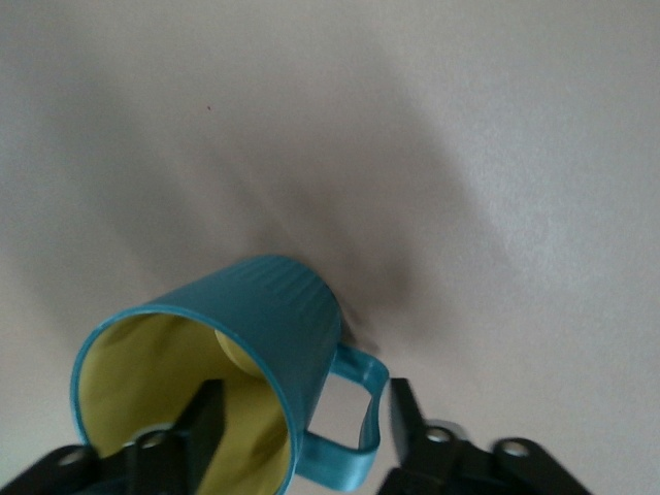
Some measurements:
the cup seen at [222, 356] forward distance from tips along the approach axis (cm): 4.3
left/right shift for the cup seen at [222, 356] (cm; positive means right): -4.6
